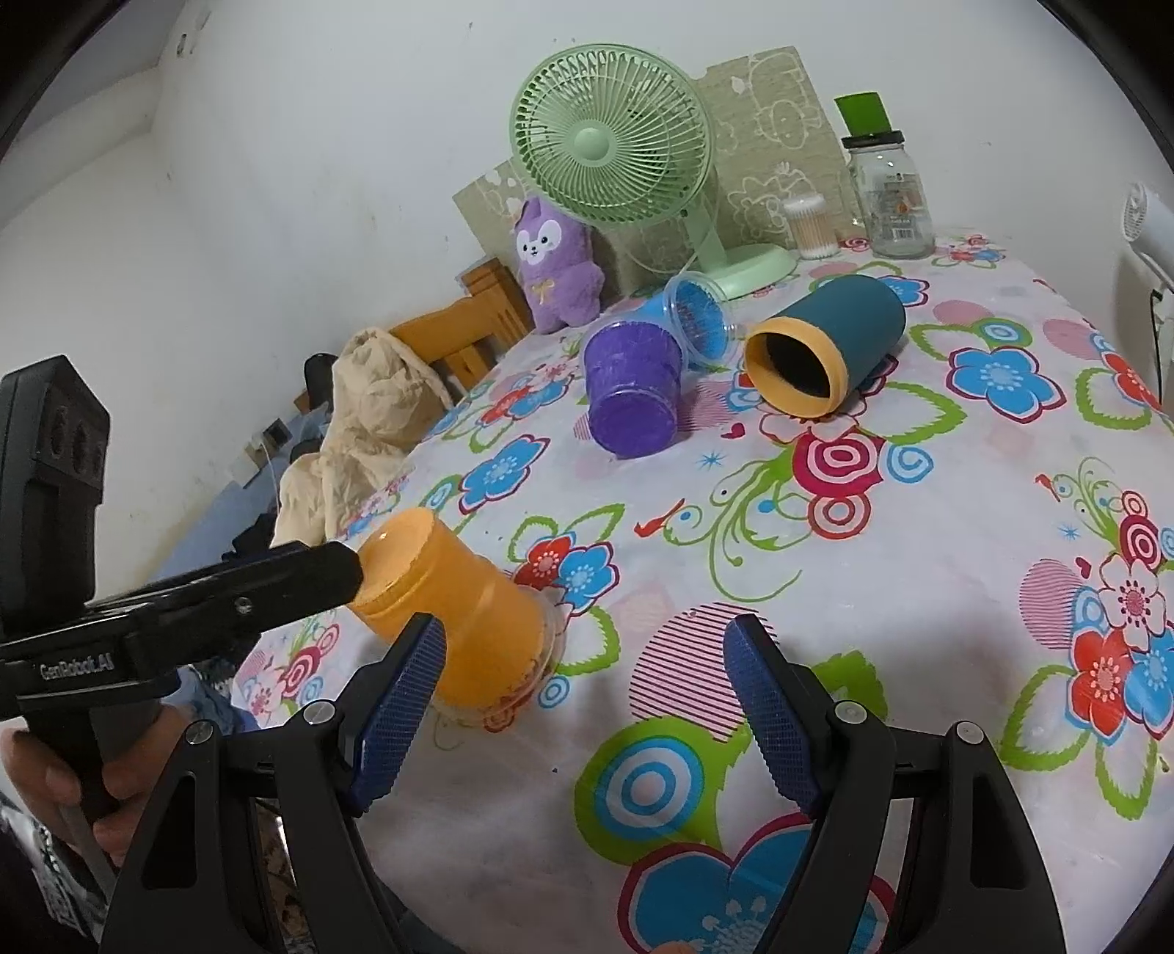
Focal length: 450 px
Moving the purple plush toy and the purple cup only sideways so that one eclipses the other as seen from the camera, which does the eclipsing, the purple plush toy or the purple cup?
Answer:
The purple cup
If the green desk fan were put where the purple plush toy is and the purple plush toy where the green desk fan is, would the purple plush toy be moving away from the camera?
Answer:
No
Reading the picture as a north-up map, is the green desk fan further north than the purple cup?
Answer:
Yes
